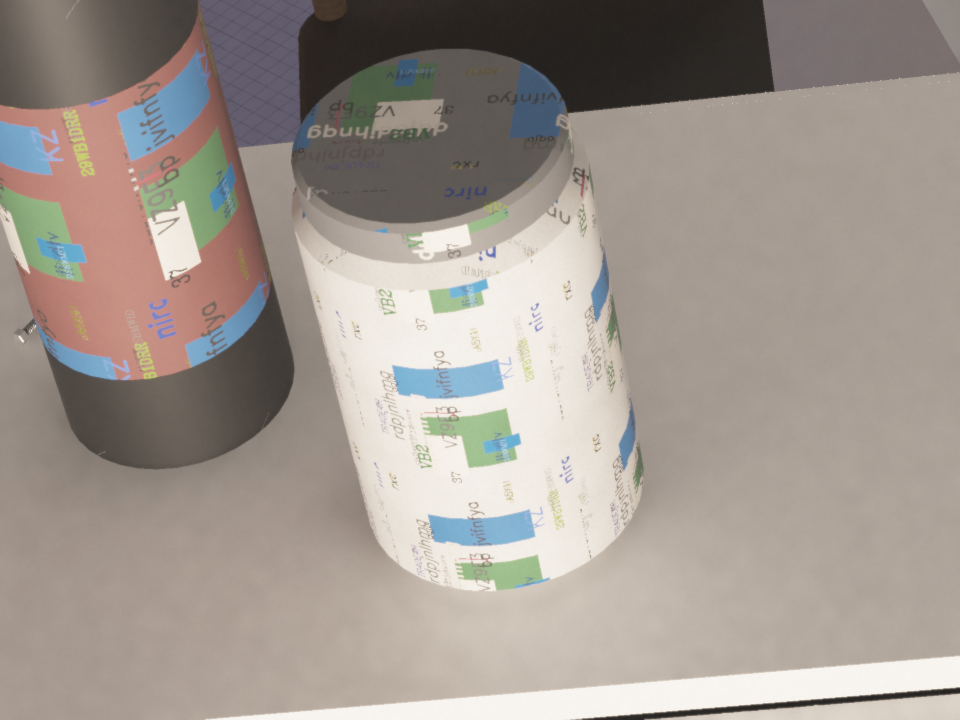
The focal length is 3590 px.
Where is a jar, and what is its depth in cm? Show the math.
Location: (468, 317)
Edges: (406, 54), (538, 583)
Apparent span = sqrt((538 - 406)**2 + (583 - 54)**2) = 545 px
Real span ~ 16.4 cm
Depth = focal length * real span / apparent span = 3590 * 16.4 / 545 = 108.0 cm
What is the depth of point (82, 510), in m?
1.133
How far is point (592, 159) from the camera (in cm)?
121.7
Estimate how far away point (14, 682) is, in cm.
108.4
